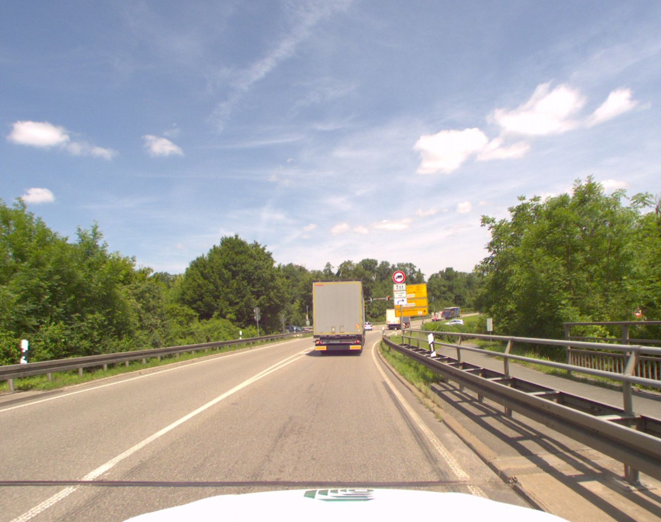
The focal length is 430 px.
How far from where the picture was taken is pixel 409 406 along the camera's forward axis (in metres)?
7.84

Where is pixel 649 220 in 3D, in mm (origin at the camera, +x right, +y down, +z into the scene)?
(9252, -1116, 12754)

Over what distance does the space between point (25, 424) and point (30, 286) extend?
978 cm

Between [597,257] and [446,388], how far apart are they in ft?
29.6

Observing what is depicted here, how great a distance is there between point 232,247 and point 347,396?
1456 inches

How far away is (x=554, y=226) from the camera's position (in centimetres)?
1433

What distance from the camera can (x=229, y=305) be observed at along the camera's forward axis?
39956 millimetres

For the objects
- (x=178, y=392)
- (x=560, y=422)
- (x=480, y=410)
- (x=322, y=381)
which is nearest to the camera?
(x=560, y=422)

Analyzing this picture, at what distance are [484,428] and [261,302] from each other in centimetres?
3881

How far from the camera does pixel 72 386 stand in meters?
10.8

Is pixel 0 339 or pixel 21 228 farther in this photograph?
pixel 21 228

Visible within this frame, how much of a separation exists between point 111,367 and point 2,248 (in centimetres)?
576

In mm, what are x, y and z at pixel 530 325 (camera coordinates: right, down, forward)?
(8215, 2647, 17443)

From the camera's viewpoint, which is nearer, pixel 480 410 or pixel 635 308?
pixel 480 410

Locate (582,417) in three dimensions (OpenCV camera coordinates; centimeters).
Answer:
(218, 134, 355)

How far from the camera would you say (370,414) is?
709 cm

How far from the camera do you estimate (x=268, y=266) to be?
157 ft

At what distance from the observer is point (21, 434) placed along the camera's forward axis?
6111mm

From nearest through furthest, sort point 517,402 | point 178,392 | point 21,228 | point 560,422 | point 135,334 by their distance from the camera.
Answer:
point 560,422 < point 517,402 < point 178,392 < point 21,228 < point 135,334

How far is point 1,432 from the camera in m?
6.16

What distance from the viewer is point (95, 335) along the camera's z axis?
16.6 m

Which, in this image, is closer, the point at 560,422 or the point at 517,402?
the point at 560,422

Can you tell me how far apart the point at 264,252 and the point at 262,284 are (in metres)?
5.17
